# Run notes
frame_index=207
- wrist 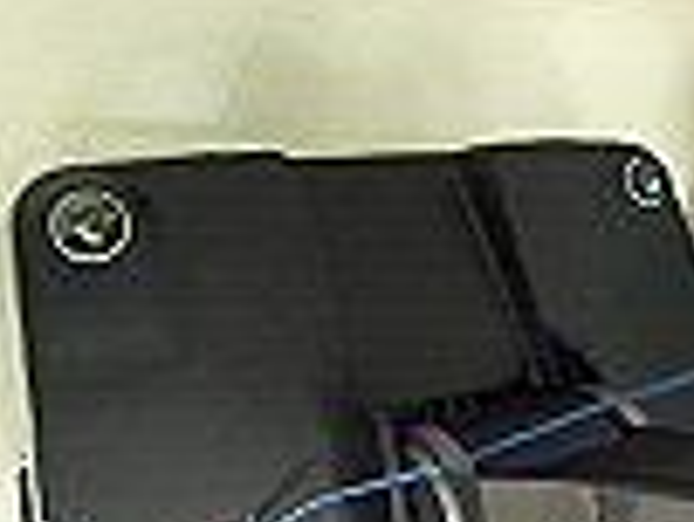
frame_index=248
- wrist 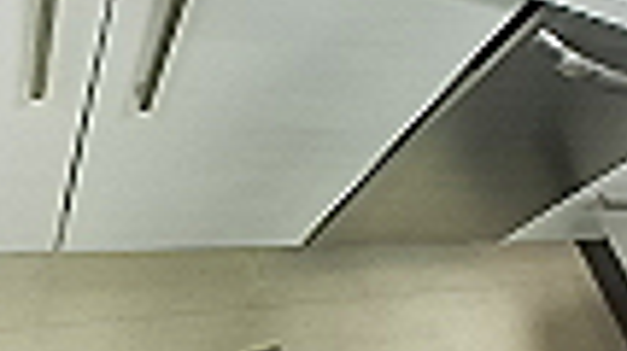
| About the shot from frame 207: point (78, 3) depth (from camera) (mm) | 773 |
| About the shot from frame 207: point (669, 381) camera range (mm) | 471 |
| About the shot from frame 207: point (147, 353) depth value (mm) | 432 |
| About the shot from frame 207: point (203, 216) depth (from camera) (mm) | 473 |
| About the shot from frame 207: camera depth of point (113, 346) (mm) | 427 |
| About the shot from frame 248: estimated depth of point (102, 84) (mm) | 644 |
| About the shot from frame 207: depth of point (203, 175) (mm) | 482 |
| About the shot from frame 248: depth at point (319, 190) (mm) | 990 |
